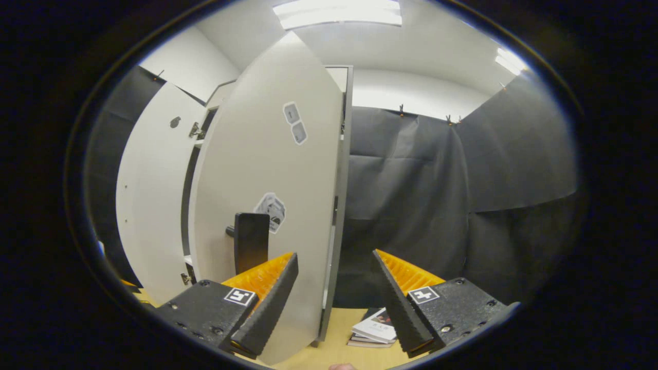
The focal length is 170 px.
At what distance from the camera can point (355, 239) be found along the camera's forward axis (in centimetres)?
81.5

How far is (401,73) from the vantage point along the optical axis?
1219mm

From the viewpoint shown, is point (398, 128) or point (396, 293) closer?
point (396, 293)

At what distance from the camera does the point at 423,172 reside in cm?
80.7

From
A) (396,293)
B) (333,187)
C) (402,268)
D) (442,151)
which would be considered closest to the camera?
(396,293)

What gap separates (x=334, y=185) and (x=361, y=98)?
3.372ft

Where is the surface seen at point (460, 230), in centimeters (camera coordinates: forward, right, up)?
(67.7, 73.5, -26.4)

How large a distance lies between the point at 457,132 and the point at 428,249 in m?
0.85

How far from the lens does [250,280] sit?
8.7cm

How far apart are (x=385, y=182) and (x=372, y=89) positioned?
3.246 feet

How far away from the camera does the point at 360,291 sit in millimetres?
758

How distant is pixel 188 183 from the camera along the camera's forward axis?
15.92 inches

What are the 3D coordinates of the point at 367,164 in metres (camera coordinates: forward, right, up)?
(0.865, 0.204, 0.149)

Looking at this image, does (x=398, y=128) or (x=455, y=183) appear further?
(x=398, y=128)

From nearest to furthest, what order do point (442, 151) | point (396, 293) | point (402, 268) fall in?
point (396, 293) < point (402, 268) < point (442, 151)

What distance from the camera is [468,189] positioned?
0.68 meters

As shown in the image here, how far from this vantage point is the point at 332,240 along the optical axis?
31.2 cm

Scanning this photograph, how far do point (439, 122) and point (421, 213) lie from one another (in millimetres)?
707

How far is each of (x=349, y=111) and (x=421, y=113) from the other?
0.88 meters

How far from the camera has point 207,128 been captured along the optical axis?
43.8cm

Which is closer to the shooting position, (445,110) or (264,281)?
(264,281)

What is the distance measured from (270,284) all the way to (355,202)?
30.53 inches

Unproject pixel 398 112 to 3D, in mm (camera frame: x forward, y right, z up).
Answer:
(915, 456, 575)
